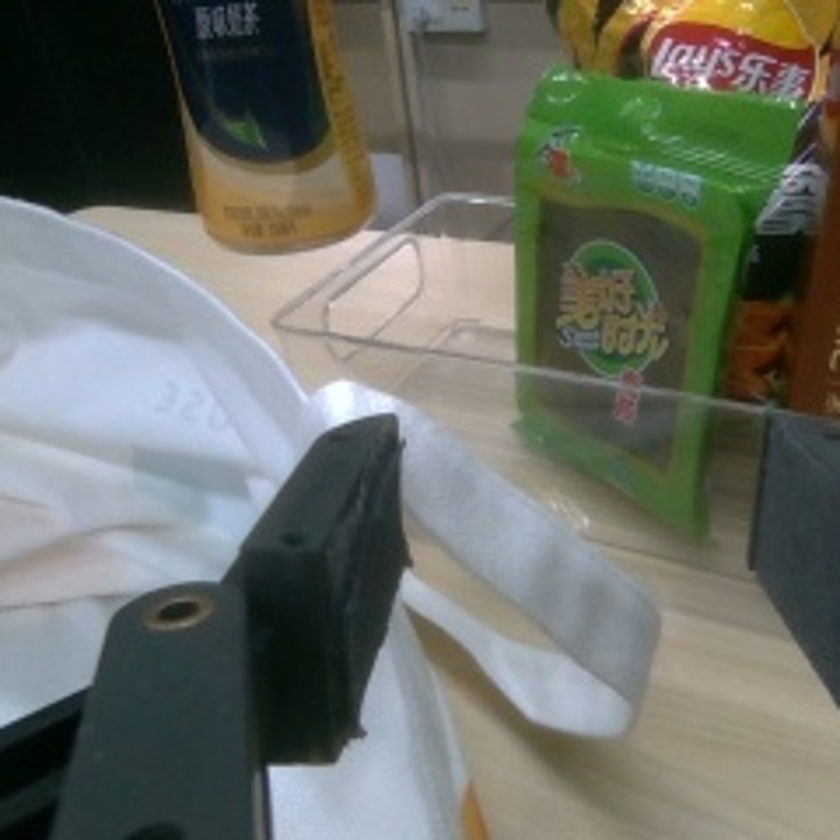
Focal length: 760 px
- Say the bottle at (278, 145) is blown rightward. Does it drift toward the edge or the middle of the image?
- the middle
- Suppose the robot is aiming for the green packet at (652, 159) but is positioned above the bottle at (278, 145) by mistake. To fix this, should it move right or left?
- right
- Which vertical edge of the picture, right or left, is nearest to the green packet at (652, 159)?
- right
